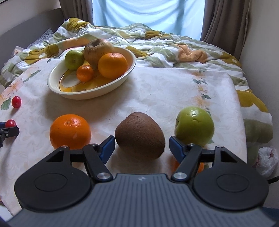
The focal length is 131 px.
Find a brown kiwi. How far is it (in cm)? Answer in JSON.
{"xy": [140, 135], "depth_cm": 11.4}
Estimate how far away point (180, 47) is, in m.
0.715
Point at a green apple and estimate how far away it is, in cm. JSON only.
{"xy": [194, 125], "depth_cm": 14.2}
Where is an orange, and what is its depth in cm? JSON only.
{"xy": [70, 131], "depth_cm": 13.5}
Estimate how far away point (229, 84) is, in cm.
24.6
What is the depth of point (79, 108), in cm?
21.0
